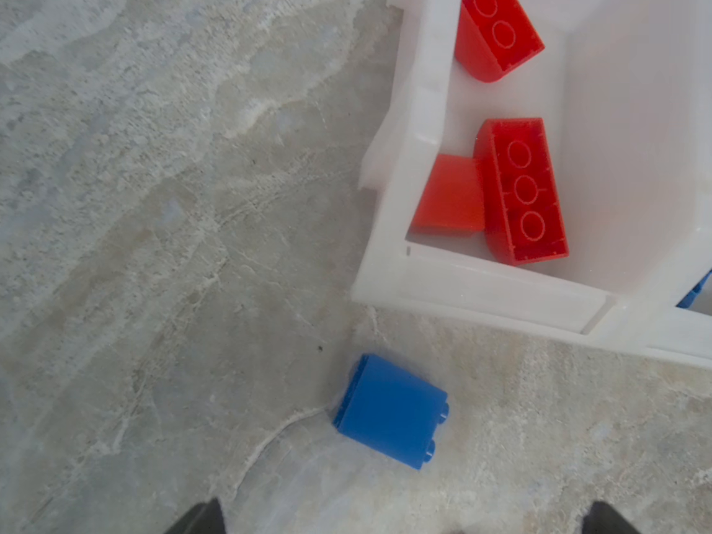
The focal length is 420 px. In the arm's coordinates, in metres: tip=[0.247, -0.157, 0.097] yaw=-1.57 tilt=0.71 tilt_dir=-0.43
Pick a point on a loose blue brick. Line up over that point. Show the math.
Loose blue brick: at (389, 410)
Spot straight below the gripper: (335, 444)
Offset right in the picture ≈ 0.018 m
Offset up in the picture ≈ 0.014 m
Picture right, in the arm's axes = (cos(yaw), sin(yaw)) = (cos(-1.57), sin(-1.57)) = (0.001, -1.000)
Picture up, in the arm's axes = (-sin(yaw), cos(yaw)) = (1.000, 0.001)
Move = offset right × picture right + offset up × picture up = 0.018 × (0.001, -1.000) + 0.014 × (1.000, 0.001) = (0.014, -0.018) m
Target = tip + move = (0.247, -0.157) + (0.014, -0.018) = (0.261, -0.175) m
Length of the move = √(0.014² + (-0.018)²) = 0.023 m
Lined up before moving (within 0.02 m)? 0.023 ≥ 0.02, so no
